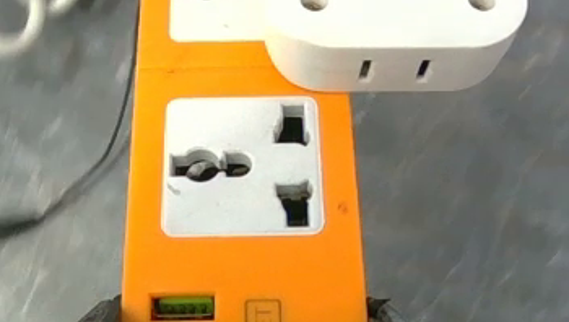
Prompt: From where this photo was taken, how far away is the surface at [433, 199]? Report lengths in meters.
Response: Around 0.300 meters.

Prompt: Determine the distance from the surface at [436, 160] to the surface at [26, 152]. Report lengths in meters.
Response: Around 0.178 meters.

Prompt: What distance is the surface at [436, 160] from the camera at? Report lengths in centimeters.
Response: Around 30.4 centimeters.

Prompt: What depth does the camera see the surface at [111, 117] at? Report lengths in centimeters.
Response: Around 31.1 centimeters.

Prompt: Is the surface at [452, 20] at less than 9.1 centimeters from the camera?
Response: Nope.

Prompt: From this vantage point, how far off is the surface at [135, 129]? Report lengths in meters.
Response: Around 0.147 meters.

